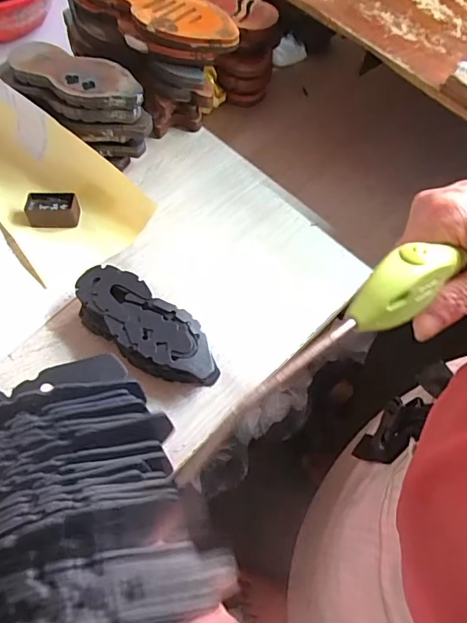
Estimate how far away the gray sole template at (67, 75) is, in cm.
65.6
